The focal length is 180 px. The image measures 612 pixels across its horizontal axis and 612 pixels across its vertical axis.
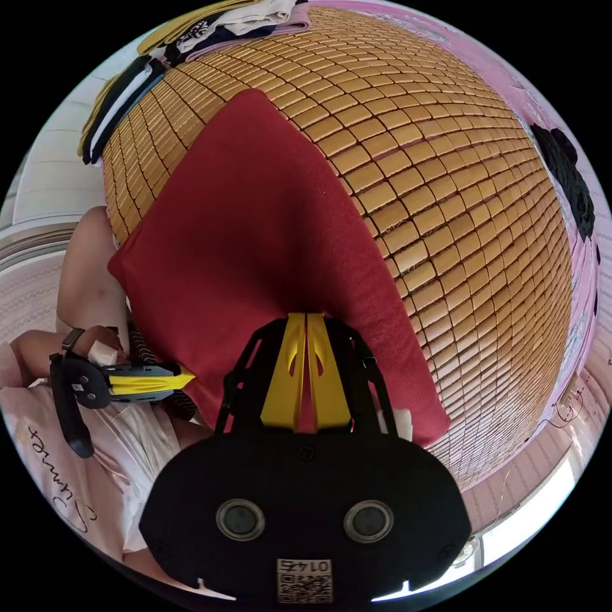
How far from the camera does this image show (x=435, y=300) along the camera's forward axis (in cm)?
13.8

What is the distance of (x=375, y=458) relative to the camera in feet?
0.13

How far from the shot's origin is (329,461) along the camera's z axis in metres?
0.04

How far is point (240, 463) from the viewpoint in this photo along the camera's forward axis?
1.57 inches

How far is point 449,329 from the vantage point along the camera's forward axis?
0.14 metres

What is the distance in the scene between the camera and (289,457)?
1.67 inches

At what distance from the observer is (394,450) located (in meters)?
0.04

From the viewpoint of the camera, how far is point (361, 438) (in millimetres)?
46

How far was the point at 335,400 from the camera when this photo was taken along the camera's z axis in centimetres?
6.6
